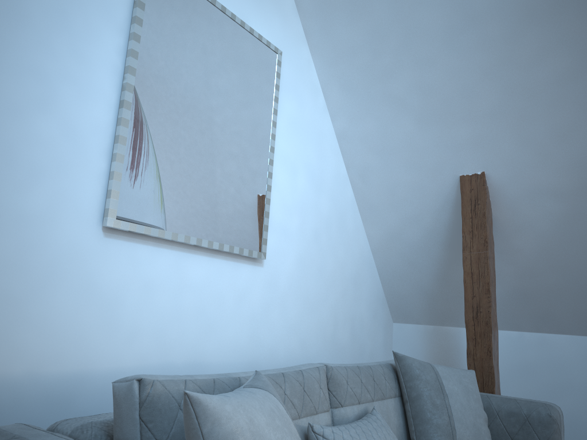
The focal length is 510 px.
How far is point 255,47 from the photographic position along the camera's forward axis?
2683mm

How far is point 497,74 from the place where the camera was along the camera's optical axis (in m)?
2.73

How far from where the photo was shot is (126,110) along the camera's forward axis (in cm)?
198

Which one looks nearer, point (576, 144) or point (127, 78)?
point (127, 78)

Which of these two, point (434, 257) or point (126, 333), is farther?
point (434, 257)

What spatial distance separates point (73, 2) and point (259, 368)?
1.85 m

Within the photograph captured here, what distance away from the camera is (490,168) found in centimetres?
301

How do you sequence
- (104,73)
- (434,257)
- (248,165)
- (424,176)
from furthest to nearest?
1. (434,257)
2. (424,176)
3. (248,165)
4. (104,73)

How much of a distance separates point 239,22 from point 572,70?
170cm

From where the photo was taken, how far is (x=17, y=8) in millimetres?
1690

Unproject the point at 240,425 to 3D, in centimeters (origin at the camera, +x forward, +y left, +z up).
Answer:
(113, 12, -46)

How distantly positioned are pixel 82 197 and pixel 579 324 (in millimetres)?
3031

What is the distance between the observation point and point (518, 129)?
282 centimetres

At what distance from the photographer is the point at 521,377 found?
3.42 meters

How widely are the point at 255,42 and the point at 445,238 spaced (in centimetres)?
176

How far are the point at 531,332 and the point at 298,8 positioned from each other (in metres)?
2.61

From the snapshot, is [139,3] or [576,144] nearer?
[139,3]

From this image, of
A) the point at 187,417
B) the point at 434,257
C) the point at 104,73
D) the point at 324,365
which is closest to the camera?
the point at 187,417

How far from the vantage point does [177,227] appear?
2176 mm

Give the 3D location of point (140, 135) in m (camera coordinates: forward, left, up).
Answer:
(2.04, 0.61, 0.34)

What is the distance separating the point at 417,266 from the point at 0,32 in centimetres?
286

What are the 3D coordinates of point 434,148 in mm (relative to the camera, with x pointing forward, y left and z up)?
(3115, -862, 441)

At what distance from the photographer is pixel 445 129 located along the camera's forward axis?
3024mm
